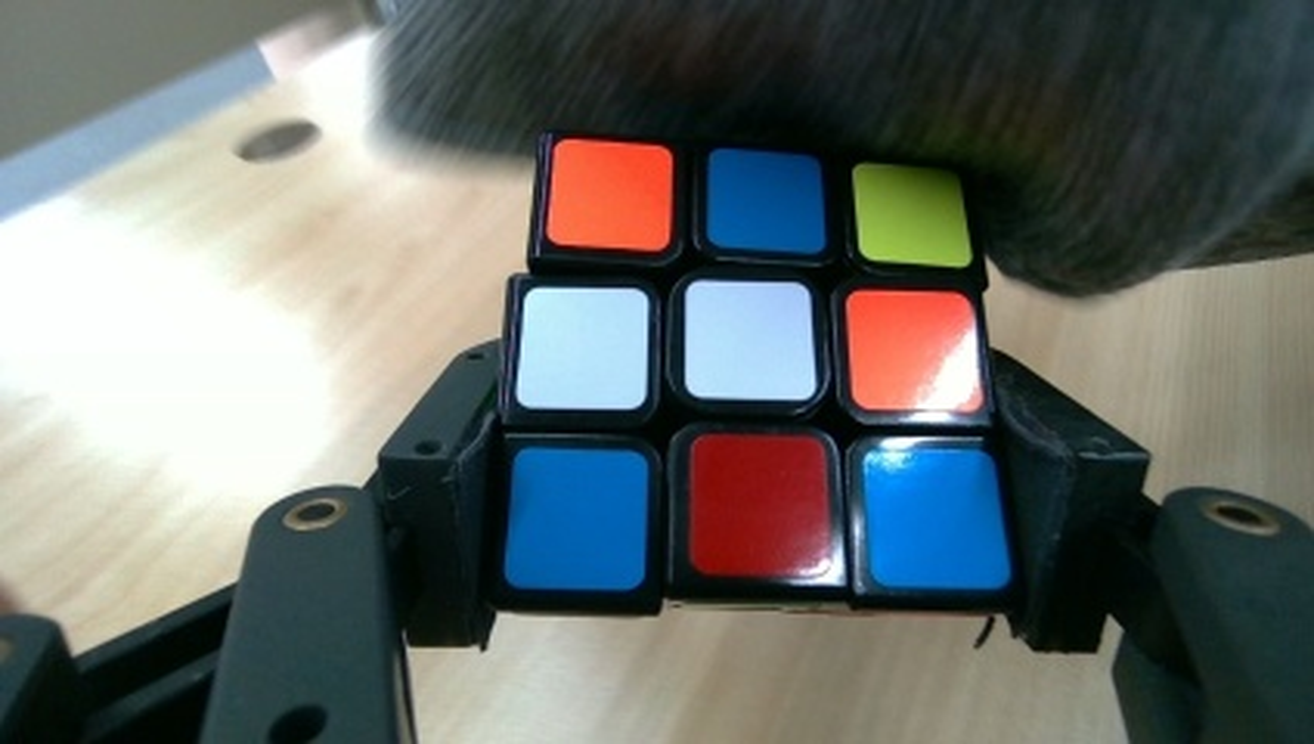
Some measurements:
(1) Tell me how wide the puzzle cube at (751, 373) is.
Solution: 6.0 centimeters
